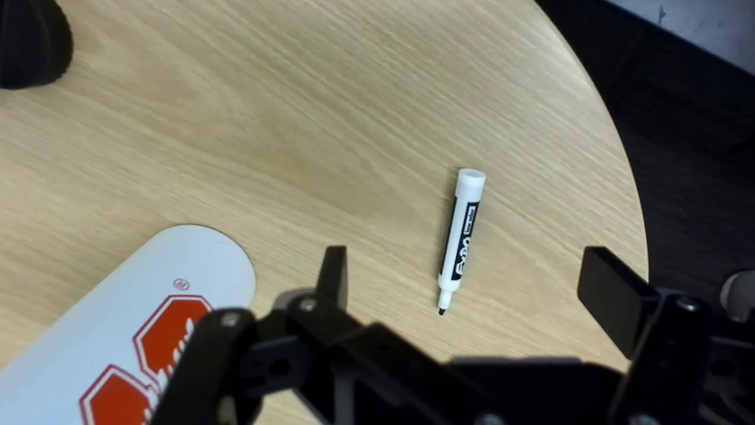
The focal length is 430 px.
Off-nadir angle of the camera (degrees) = 23
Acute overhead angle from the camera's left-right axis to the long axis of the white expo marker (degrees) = 82
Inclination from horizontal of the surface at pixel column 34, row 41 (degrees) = 45
